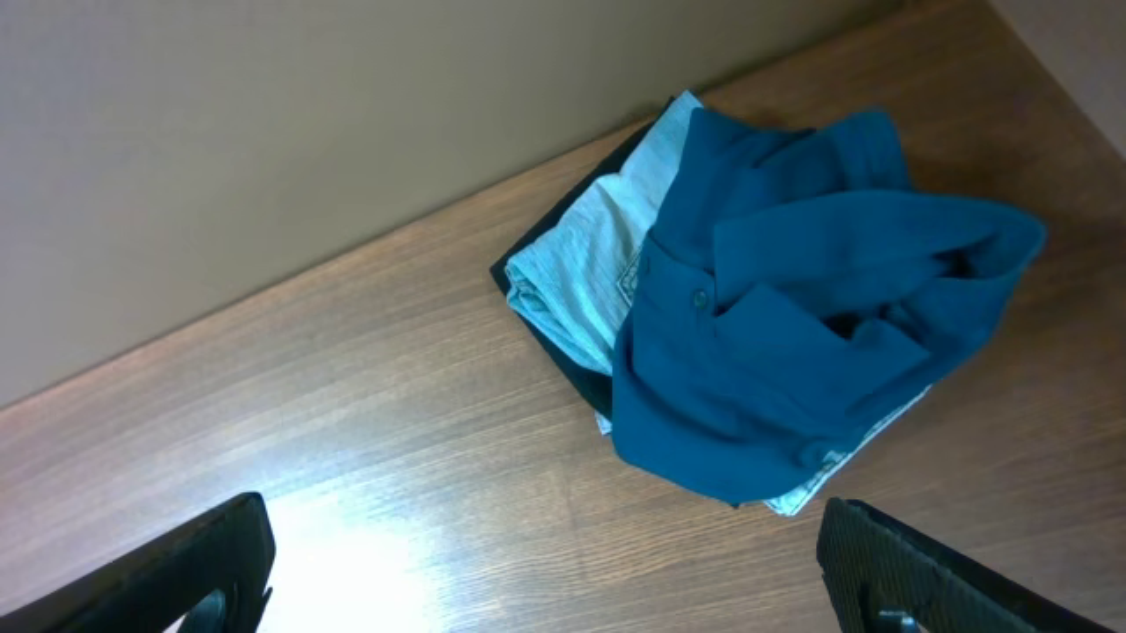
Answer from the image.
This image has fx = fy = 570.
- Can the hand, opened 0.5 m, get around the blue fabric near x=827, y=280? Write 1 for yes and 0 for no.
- 1
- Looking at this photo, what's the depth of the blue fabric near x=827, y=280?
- 0.324 m.
